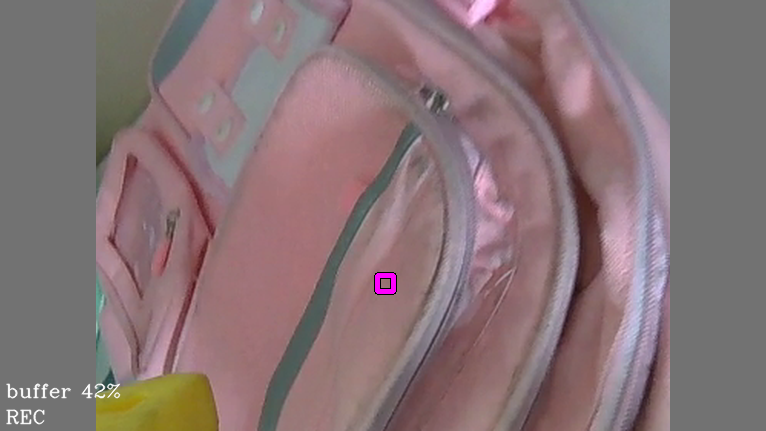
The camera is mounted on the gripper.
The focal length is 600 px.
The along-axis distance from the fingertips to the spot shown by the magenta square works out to 9.4 cm.
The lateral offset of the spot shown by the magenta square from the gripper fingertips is 2.6 cm to the left.
